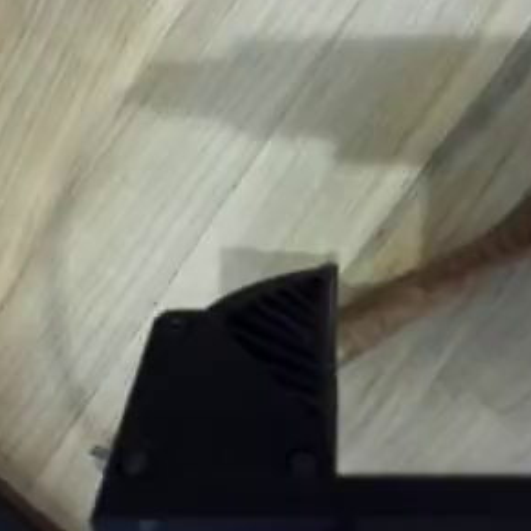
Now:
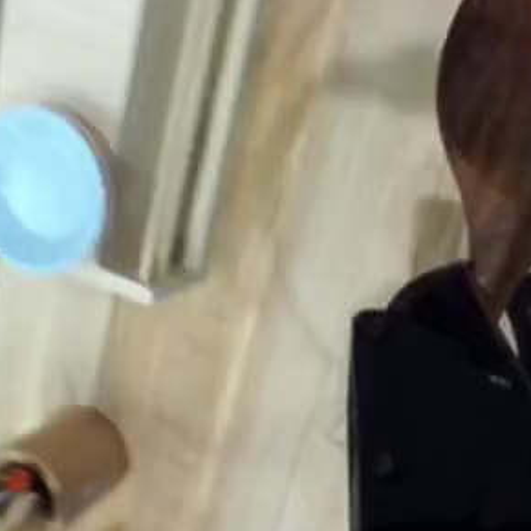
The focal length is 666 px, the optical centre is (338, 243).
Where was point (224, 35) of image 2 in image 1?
out of view
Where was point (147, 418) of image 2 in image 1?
out of view
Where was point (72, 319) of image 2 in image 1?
out of view
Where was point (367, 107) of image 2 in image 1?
out of view
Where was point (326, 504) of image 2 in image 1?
[321, 189]
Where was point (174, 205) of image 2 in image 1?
out of view
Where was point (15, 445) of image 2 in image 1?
out of view
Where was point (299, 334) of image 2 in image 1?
out of view
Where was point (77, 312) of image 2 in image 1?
out of view
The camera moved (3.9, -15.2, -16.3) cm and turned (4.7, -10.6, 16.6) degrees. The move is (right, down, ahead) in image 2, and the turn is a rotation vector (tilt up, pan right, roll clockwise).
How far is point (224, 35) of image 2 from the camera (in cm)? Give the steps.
Same point in image 1: out of view, so can't triangulate
Depth ≈ 32.7 cm
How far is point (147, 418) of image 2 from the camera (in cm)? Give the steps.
Same point in image 1: out of view, so can't triangulate
Depth ≈ 40.9 cm
